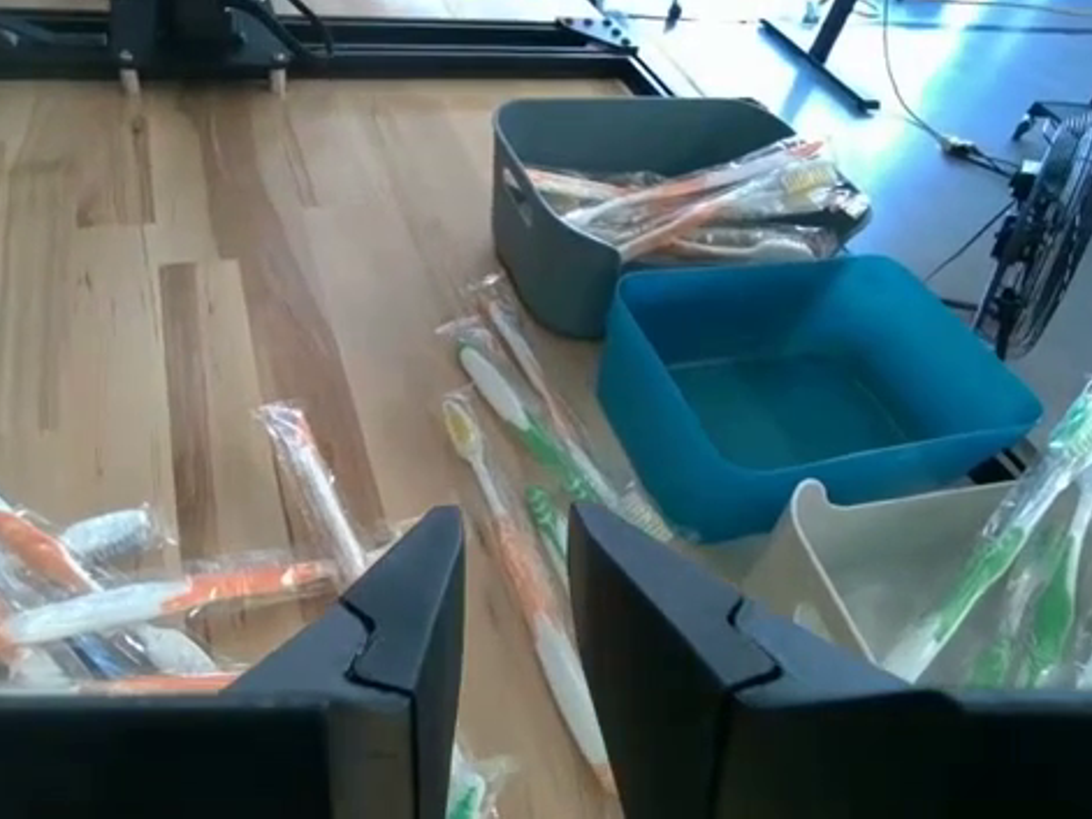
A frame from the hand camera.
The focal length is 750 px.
The side of the image the grey bin at pixel 608,133 must move toward to reach the blue bin at pixel 794,374 is the right.
For the grey bin at pixel 608,133 versus the blue bin at pixel 794,374 in the camera frame, the vertical direction is up.
